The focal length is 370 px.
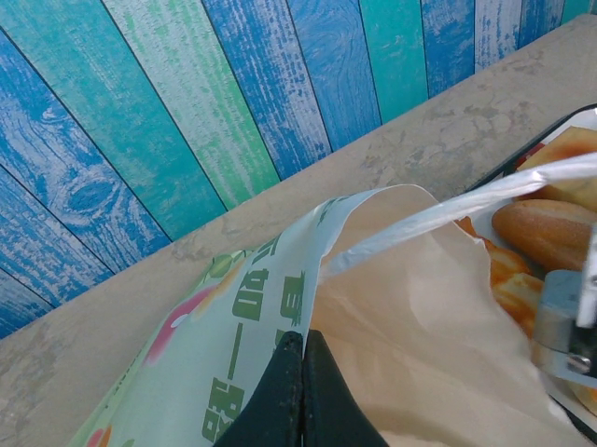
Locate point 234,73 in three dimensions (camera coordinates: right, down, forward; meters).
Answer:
(-0.083, -0.191, 0.459)

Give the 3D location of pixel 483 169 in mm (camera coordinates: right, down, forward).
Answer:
(226, -68, 447)

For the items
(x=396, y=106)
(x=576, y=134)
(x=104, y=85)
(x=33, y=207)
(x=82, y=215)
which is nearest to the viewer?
(x=576, y=134)

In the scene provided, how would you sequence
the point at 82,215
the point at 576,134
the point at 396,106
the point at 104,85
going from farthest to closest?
the point at 396,106
the point at 82,215
the point at 104,85
the point at 576,134

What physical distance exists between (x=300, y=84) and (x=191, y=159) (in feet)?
0.598

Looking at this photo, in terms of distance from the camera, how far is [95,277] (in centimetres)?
52.6

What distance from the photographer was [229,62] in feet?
1.475

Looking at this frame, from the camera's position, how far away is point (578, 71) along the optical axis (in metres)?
0.519

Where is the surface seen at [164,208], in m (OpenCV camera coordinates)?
(-0.192, -0.023, 0.516)

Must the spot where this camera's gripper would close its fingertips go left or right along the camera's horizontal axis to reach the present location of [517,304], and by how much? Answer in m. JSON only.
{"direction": "right", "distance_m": 0.177}

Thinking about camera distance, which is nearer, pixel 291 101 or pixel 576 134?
pixel 576 134

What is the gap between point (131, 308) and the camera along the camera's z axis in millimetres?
463

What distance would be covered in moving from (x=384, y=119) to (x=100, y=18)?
1.341 ft

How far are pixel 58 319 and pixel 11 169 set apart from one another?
0.676ft

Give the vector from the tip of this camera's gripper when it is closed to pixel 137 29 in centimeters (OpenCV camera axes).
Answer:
(-17.7, -24.5, 29.6)

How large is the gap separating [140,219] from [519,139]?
1.698ft

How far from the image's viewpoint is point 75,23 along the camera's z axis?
0.366 meters

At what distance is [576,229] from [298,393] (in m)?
0.324

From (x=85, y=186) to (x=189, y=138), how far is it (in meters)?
0.144

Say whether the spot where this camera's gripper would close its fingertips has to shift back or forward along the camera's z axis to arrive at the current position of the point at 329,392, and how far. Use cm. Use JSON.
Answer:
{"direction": "back", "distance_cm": 3.2}

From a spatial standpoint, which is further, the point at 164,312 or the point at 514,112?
the point at 514,112

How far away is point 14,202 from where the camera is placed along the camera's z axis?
430 millimetres

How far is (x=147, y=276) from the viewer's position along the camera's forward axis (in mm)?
495

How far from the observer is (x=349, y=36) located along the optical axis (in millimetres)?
493

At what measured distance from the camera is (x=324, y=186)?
51.4cm

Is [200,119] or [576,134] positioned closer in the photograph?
[576,134]

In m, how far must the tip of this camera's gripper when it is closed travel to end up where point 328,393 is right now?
0.033
